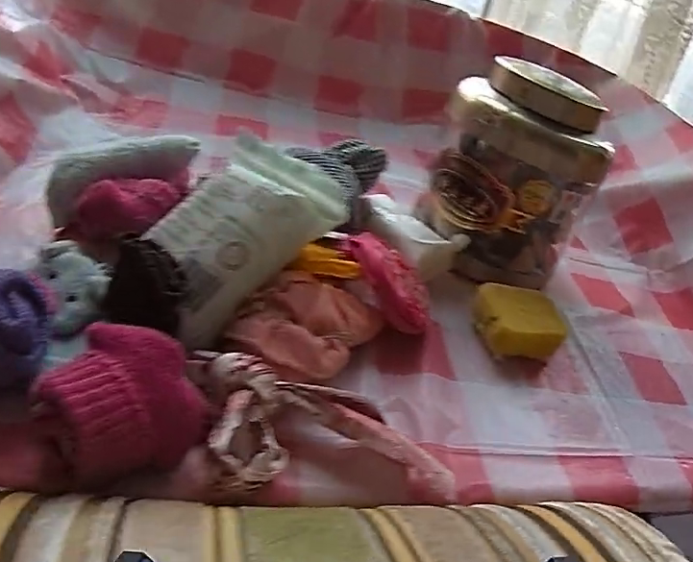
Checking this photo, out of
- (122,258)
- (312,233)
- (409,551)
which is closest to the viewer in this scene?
(409,551)

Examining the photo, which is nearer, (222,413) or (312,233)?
(222,413)

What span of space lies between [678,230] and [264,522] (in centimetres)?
57.3

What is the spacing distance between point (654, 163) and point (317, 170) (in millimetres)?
487

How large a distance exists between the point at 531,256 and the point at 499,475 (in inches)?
8.05

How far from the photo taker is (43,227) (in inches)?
15.99

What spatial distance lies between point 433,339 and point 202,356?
0.168m

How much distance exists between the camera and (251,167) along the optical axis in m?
0.369

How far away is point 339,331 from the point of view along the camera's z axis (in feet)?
1.104

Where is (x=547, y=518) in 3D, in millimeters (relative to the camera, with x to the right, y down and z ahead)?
(97, 109, 254)

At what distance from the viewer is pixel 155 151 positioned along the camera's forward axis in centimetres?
42.3

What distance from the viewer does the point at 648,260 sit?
607 millimetres

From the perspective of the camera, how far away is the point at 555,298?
0.499 meters

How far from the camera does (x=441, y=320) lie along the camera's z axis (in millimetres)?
424

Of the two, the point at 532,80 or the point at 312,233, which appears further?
the point at 532,80

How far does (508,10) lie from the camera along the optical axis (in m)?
0.764

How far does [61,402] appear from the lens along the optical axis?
0.214 meters

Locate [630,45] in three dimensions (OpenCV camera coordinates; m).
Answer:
(0.422, -0.380, 0.785)

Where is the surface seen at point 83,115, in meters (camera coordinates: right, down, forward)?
(-0.264, -0.180, 0.551)

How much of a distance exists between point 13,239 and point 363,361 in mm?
268

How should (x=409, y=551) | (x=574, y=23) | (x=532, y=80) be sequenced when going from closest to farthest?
(x=409, y=551) < (x=532, y=80) < (x=574, y=23)

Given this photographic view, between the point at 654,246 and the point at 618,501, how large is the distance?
373mm
